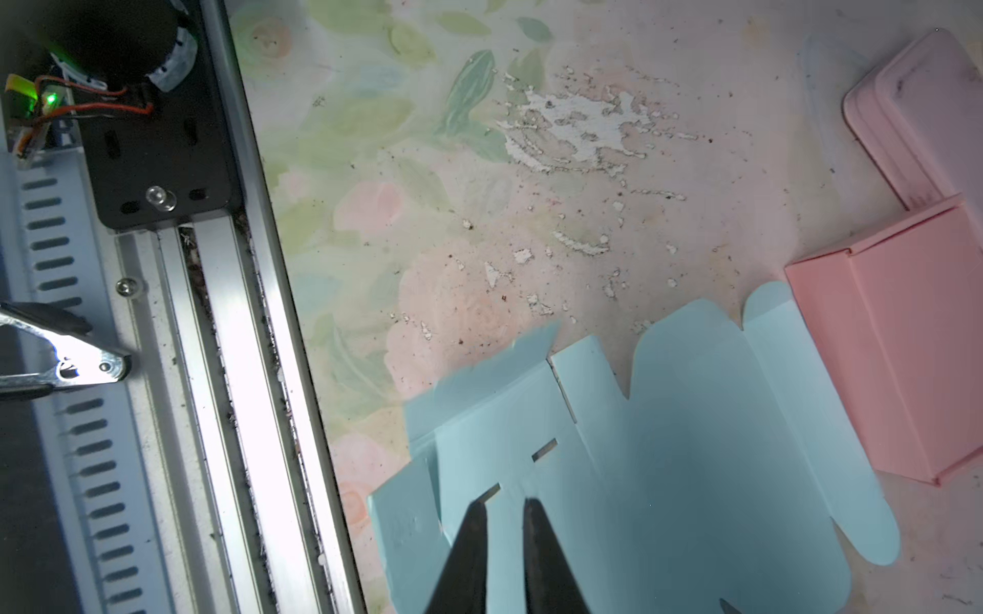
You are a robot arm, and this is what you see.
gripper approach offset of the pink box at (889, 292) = 14.3 centimeters
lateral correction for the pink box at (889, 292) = right
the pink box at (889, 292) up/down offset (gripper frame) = up by 0.3 centimeters
